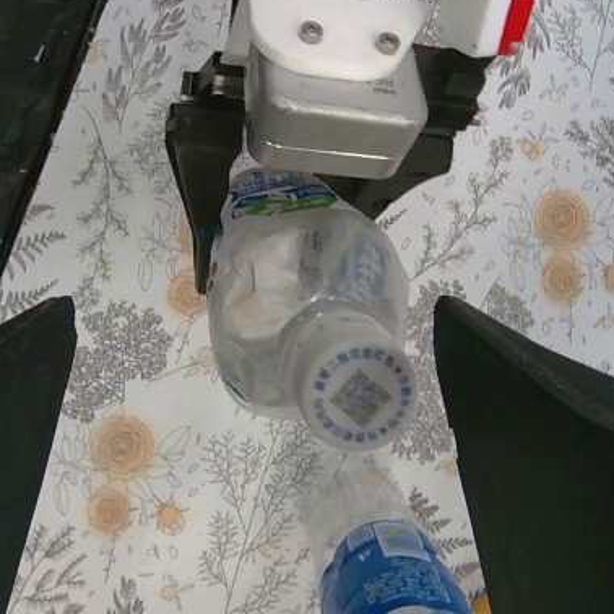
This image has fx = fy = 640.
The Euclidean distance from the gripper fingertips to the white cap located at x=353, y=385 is three centimetres.
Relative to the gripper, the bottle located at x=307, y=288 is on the right.
